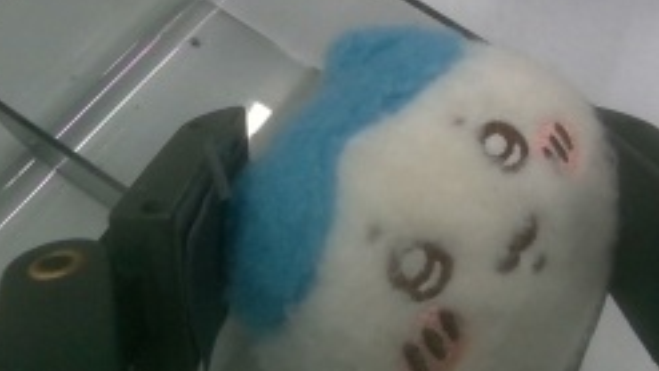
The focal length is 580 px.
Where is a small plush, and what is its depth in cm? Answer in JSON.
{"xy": [422, 217], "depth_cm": 6.3}
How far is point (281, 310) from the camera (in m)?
0.065
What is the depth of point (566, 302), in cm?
6.8
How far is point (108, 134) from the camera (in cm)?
13.9
